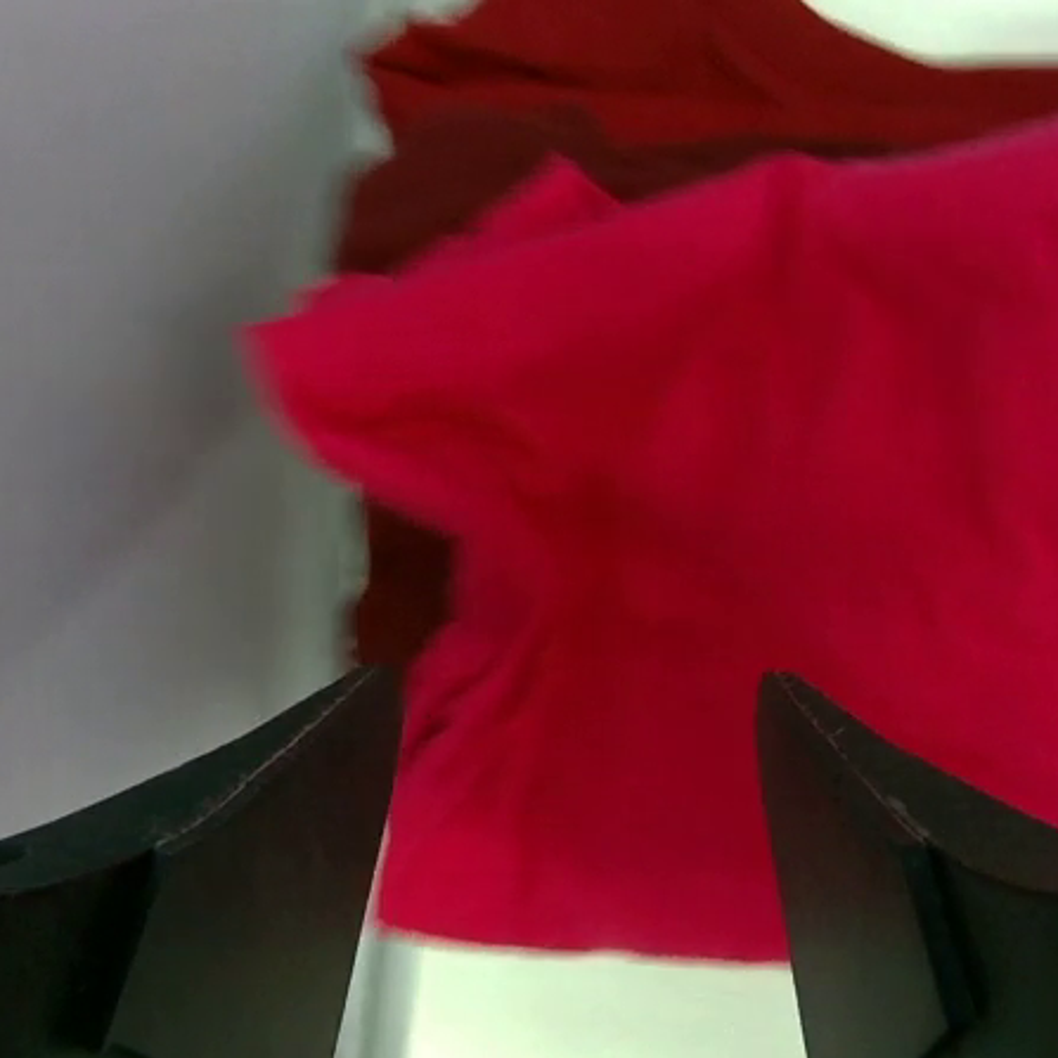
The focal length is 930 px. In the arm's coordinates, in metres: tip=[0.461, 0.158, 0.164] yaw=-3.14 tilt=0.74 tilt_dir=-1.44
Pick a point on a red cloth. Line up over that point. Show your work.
Red cloth: at (985, 436)
Going straight down, the gripper lands at: (626, 607)
Offset right in the picture ≈ 0.076 m
Offset up in the picture ≈ 0.041 m
Picture right, in the arm's axes = (cos(yaw), sin(yaw)) = (cos(-3.14), sin(-3.14)) = (-1.000, -0.002)
Picture up, in the arm's axes = (-sin(yaw), cos(yaw)) = (0.002, -1.000)
Move = offset right * picture right + offset up * picture up = 0.076 * (-1.000, -0.002) + 0.041 * (0.002, -1.000) = (-0.076, -0.041) m
Target = tip + move = (0.461, 0.158) + (-0.076, -0.041) = (0.385, 0.117) m
Distance to move = sqrt((-0.076)^2 + (-0.041)^2) = 0.086 m
Lined up before moving (within 0.02 m)? 0.086 >= 0.02, so no
